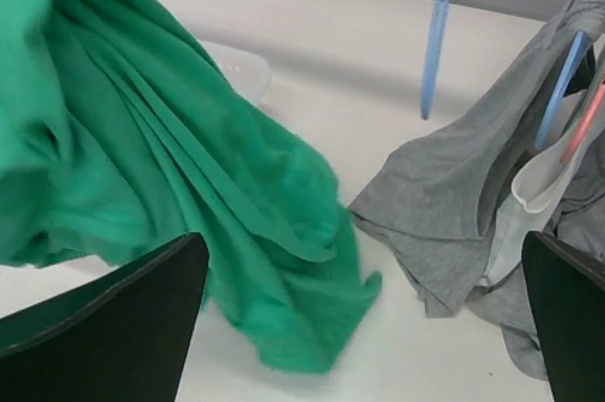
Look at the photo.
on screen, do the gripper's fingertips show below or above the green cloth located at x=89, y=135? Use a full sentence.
In the picture, the gripper's fingertips are below the green cloth located at x=89, y=135.
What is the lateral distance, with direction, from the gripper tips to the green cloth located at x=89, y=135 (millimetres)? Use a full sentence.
Relative to the jaws, the side-to-side position of the green cloth is 120 millimetres to the left.
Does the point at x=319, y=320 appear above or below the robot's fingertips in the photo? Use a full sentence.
The point at x=319, y=320 appears below the robot's fingertips in the photo.
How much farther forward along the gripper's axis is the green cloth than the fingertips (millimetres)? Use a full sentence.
Only counting the approach direction, the green cloth is forward of the fingertip plane by 88 millimetres.
